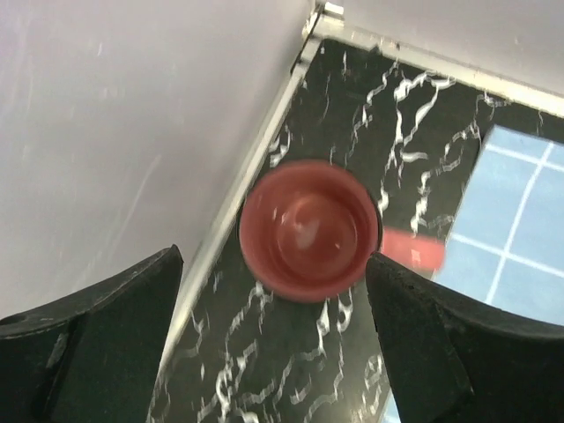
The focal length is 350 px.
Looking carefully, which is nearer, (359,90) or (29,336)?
(29,336)

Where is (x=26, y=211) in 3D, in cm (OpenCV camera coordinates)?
(-11.6, -0.1, 15.9)

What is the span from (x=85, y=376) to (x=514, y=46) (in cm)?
36.8

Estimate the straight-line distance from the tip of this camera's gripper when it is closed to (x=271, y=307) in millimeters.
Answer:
182

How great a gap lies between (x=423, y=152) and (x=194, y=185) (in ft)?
0.674

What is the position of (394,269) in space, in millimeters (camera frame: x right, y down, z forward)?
(40, 19, 117)

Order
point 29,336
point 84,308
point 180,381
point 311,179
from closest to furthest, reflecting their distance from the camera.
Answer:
point 29,336 → point 84,308 → point 311,179 → point 180,381

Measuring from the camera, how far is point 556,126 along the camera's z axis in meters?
0.294

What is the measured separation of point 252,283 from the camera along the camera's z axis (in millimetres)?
325

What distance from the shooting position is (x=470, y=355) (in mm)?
69

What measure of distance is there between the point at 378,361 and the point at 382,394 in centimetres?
2.7

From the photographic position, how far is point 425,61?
329mm

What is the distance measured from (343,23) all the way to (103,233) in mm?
304

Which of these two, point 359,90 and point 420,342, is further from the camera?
point 359,90

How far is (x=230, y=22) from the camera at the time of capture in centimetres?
24.0

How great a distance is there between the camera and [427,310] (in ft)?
0.291

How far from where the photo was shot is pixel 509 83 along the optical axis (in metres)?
0.312

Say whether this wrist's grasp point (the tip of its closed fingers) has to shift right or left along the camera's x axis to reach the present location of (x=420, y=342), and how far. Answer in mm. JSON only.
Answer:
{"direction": "right", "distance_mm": 41}

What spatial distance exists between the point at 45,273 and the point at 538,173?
0.369 m

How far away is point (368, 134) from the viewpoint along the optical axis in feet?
1.054

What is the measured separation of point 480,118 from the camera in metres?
0.305

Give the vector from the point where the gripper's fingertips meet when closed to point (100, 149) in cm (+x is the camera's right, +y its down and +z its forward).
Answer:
(-9.2, -5.4, 3.5)

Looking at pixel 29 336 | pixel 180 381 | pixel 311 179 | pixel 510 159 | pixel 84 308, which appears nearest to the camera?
pixel 29 336

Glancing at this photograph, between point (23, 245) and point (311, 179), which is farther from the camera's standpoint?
point (311, 179)

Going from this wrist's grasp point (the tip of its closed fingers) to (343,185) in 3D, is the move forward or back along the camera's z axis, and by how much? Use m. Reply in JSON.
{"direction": "forward", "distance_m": 0.058}

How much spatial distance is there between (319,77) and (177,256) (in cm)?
25.4

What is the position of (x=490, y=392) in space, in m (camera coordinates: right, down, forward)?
(0.040, 0.033, 0.063)
